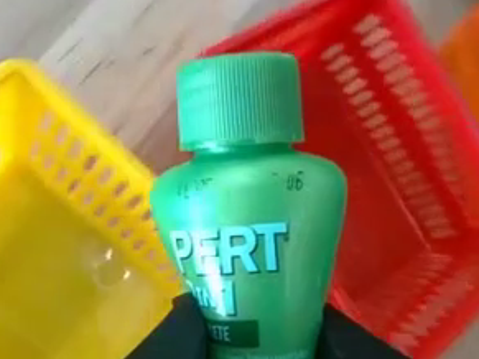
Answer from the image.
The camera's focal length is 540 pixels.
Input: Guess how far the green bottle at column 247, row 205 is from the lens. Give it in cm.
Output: The depth is 8 cm.
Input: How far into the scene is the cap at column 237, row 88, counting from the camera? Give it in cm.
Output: 8 cm.
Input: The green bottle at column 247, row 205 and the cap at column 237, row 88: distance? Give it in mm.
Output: Somewhere around 18 mm.
